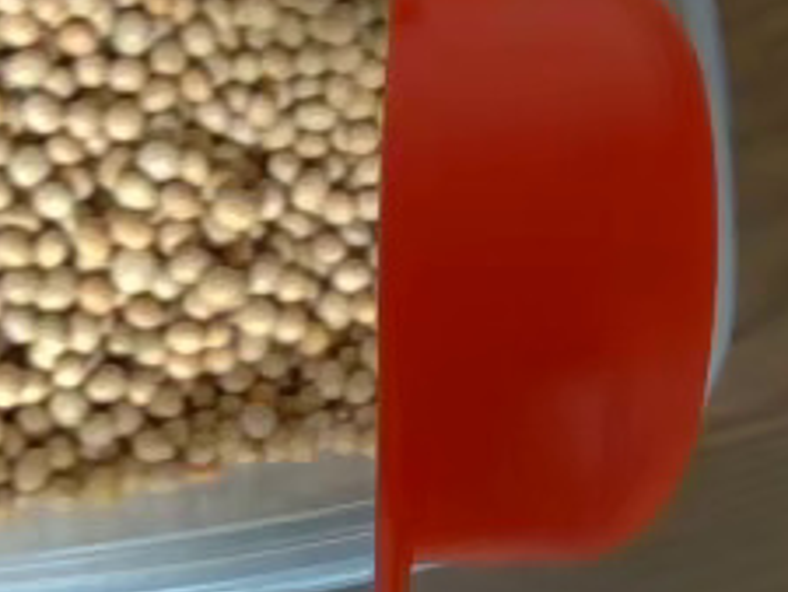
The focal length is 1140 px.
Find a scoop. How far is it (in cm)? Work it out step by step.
Position in the image: (551, 169)
Edge pixels: (381, 361), (707, 367)
Size in pixels = √((707 − 381)² + (367 − 361)²) = 326 px
True size ≈ 2.8 cm
Distance = focal length × true size ÷ size in pixels = 1140 × 2.8 ÷ 326 = 9.8 cm
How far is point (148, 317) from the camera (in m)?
0.192
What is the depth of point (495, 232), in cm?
9.3
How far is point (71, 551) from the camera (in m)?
0.177
